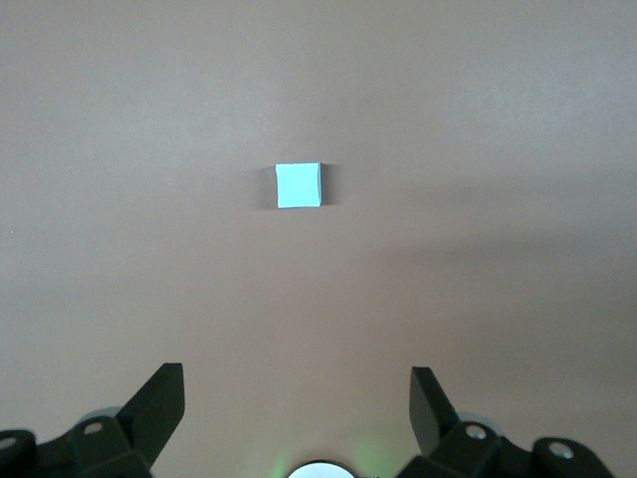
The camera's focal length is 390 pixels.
Input: What is the true 3D distance from the blue block at pixel (x=300, y=185) to the spot at pixel (x=451, y=91)? In mm, please. Digits only.
Output: 262
Input: Guess how far the blue block at pixel (x=300, y=185) is from the lens. In mm, please. Digits only.
Output: 527
Input: Depth order question: does the spot at pixel (x=66, y=380) come after the spot at pixel (x=185, y=105) going away from the camera?
Output: yes
Input: The spot at pixel (x=457, y=84) and the spot at pixel (x=87, y=350): which is further from the camera?
Output: spot at pixel (x=87, y=350)
Input: How distant is the spot at pixel (x=457, y=84) from the spot at pixel (x=245, y=266)? In mm, please. Digits only.
Output: 421
